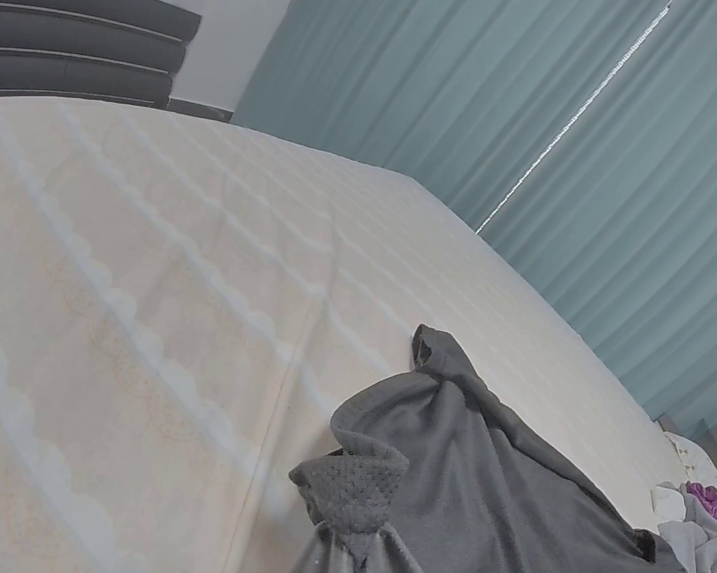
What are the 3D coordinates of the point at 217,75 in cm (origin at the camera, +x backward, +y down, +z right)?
(-181.0, -124.5, -79.7)

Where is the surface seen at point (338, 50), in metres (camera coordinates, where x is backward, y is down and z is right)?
(-1.696, -1.257, -0.103)

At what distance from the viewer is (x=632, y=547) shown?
0.862 feet

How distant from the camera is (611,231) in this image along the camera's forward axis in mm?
1320

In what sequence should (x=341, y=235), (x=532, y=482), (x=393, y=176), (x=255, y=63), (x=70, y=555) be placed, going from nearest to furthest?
(x=70, y=555) < (x=532, y=482) < (x=341, y=235) < (x=393, y=176) < (x=255, y=63)

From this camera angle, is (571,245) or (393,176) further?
(571,245)

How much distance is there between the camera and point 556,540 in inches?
7.92

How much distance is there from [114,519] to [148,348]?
9.2cm

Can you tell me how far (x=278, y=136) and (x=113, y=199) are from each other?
1.914 metres

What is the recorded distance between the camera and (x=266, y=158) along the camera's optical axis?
0.522m

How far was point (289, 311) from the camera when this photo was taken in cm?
26.2

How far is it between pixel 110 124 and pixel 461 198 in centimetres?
148.3

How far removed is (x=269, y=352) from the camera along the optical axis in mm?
218

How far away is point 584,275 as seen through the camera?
140.6 centimetres

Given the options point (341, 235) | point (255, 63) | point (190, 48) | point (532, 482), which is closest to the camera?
point (532, 482)

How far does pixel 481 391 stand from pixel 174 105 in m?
2.194

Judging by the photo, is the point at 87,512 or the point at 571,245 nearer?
the point at 87,512

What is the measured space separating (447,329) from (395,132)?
149.1cm

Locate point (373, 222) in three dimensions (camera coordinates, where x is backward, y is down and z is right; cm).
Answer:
(-57.1, -10.5, 2.4)

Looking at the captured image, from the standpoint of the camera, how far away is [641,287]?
129.2 centimetres

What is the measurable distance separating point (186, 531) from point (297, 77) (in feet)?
7.074

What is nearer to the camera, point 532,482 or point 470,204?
point 532,482

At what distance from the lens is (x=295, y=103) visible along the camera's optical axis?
186.5cm
